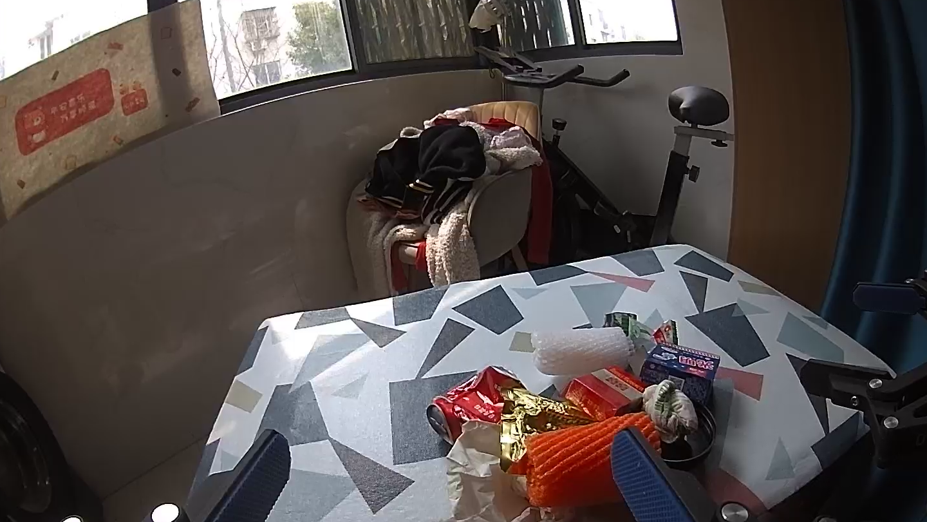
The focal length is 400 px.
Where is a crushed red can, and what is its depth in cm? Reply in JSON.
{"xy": [476, 398], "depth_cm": 43.8}
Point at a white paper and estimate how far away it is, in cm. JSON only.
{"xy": [486, 497], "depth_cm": 30.2}
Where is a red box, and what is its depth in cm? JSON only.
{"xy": [608, 392], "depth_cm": 35.8}
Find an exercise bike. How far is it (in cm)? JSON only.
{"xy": [590, 226], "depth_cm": 139.3}
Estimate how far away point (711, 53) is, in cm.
91.4
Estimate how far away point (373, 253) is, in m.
1.27
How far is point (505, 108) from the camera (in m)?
1.24
